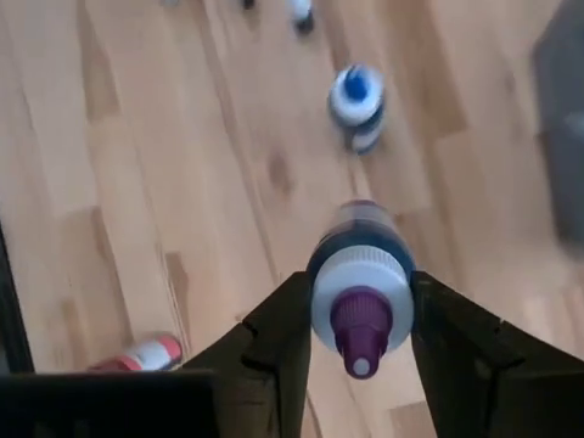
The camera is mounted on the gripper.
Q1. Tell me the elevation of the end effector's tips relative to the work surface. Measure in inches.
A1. 7.9

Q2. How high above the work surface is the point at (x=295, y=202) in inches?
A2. 0.0

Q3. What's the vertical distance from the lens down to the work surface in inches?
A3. 12.2

